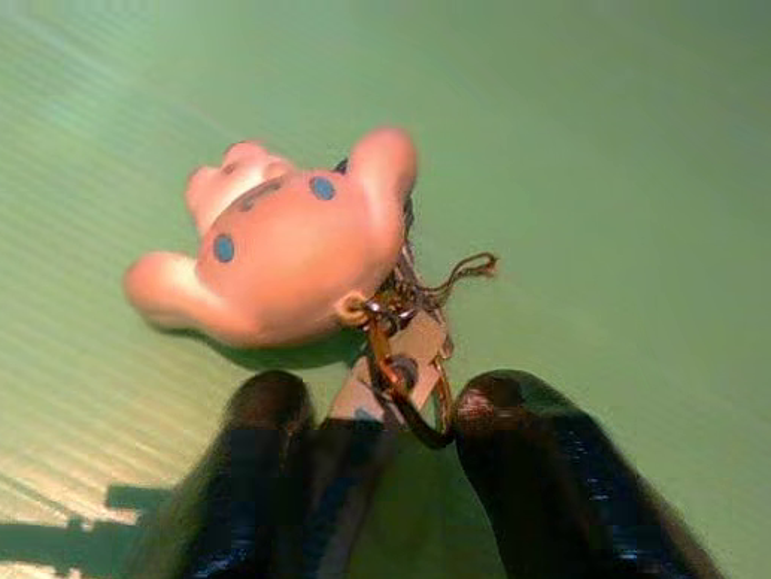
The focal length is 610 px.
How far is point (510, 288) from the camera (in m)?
0.122
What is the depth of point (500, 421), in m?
0.088
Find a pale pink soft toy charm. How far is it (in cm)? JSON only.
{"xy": [301, 245], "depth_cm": 10.3}
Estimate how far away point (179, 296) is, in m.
0.116
